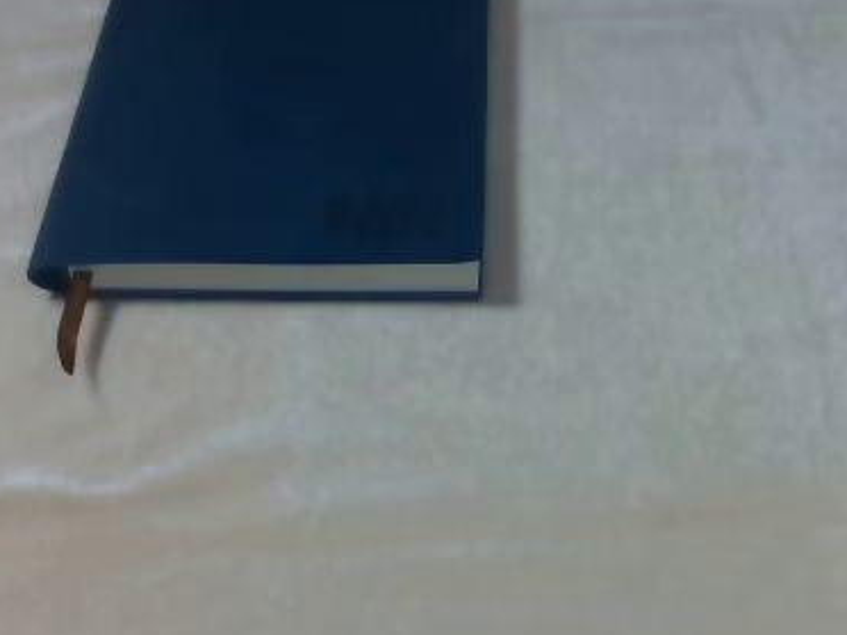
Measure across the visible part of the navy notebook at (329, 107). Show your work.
Real size ≈ 15.5 cm
Endpoints: (80, 104), (486, 109)
Apparent size = sqrt((486 - 80)^2 + (109 - 104)^2) = 406 px
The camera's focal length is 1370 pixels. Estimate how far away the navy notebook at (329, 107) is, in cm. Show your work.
Depth = focal length * real size / apparent size = 1370 * 15.5 / 406 = 52.3 cm
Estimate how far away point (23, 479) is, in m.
0.440
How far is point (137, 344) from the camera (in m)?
0.477
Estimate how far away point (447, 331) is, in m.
0.485
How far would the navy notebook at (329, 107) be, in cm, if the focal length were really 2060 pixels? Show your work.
Depth = focal length * real size / apparent size = 2060 * 15.5 / 406 = 78.6 cm
